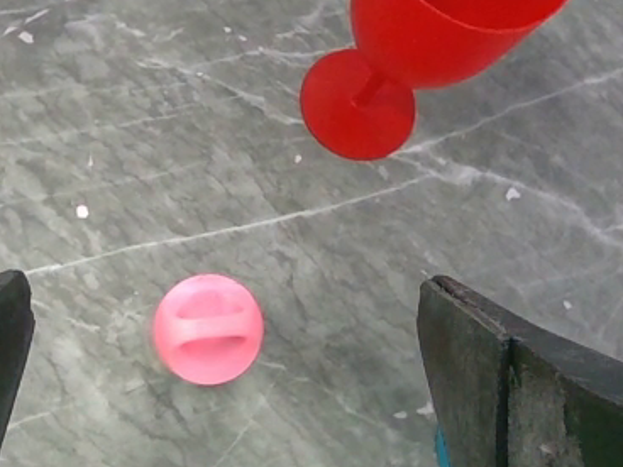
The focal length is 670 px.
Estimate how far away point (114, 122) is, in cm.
39.2
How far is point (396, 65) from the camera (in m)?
0.299
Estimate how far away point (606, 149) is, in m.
0.442
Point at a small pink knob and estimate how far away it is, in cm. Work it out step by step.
Position in the image: (209, 320)
Edges: (170, 368), (248, 290)
Apparent span = sqrt((248 - 170)**2 + (368 - 290)**2) = 110 px
Real span ~ 4.1 cm
Depth = focal length * real span / apparent span = 670 * 4.1 / 110 = 25.0 cm
